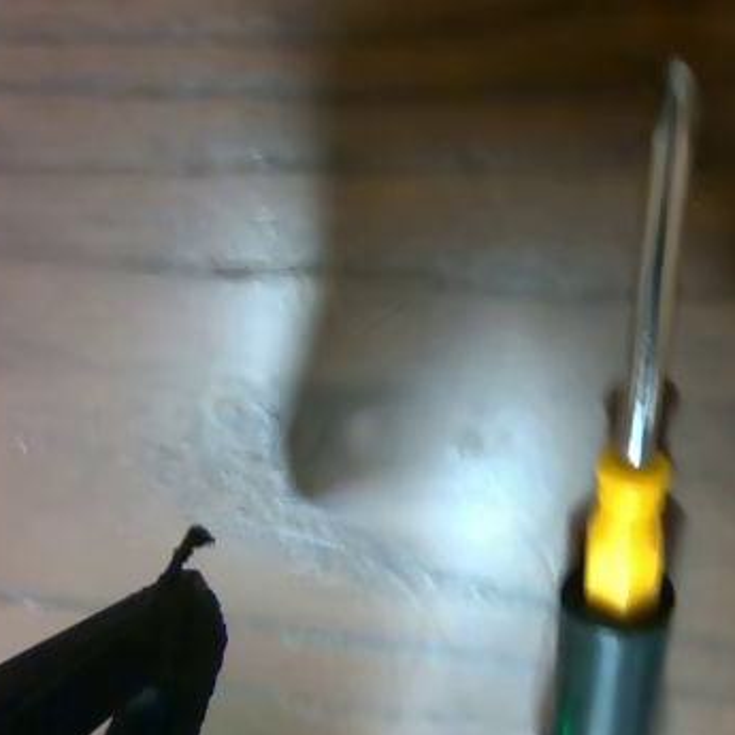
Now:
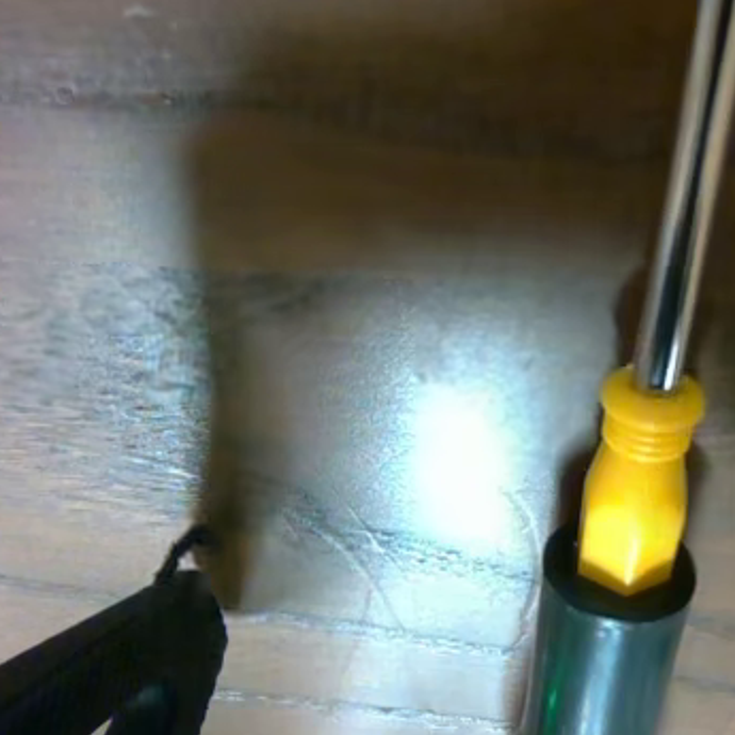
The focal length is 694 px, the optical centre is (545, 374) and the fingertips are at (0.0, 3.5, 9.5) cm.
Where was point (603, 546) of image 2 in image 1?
[602, 579]
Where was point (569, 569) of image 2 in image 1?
[578, 598]
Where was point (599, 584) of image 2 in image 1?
[600, 609]
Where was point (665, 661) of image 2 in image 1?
[657, 671]
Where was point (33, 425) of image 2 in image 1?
[174, 495]
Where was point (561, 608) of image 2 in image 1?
[571, 628]
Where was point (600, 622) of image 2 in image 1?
[600, 638]
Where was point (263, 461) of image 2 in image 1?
[345, 519]
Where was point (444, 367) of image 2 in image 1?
[480, 446]
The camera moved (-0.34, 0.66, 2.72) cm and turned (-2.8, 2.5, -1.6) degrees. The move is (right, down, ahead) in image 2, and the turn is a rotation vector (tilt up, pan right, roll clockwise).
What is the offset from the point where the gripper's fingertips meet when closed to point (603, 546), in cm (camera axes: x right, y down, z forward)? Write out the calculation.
Same point in image 1: (602, 579)
Lens distortion: small
Without the rotation = (602, 579) rotated by (2.8, -2.5, 1.6) degrees = (566, 543)
Parallax in x = 566 - 603 = -37 px
Pixels from centre = 566 - 545 = 21 px
Depth = (focal length * move right - pixels from centre * move ahead) / parallax = (694 * (-0.34) - 21 * 2.72) / (-37) = (-235.96 - 57.12) / (-37) = -293.08 / (-37) = 7.9 cm
Right of the camera = (x - centre x) * depth / focal length = (603 - 545) * 7.9 / 694 = 0.7 cm
Down from the camera = (y - centre y) * depth / focal length = (546 - 374) * 7.9 / 694 = 2.0 cm
From the fingertips = (right, down, depth) - fingertips = (0.7, 2.0, 7.9) - (0.0, 3.5, 9.5) = (0.7, -1.5, -1.6) cm
Between the fingers? no
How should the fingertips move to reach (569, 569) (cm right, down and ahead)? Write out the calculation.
Same point in image 1: (578, 598)
Lens distortion: small
Without the rotation = (578, 598) rotated by (2.8, -2.5, 1.6) degrees = (542, 561)
Parallax in x = 542 - 569 = -27 px
Pixels from centre = 542 - 545 = -3 px
Depth = (focal length * move right - pixels from centre * move ahead) / parallax = (694 * (-0.34) - (-3) * 2.72) / (-27) = (-235.96 - (-8.16)) / (-27) = -227.8 / (-27) = 8.4 cm
Right of the camera = (x - centre x) * depth / focal length = (569 - 545) * 8.4 / 694 = 0.3 cm
Down from the camera = (y - centre y) * depth / focal length = (569 - 374) * 8.4 / 694 = 2.4 cm
From the fingertips = (right, down, depth) - fingertips = (0.3, 2.4, 8.4) - (0.0, 3.5, 9.5) = (0.3, -1.1, -1.1) cm
Between the fingers? maybe
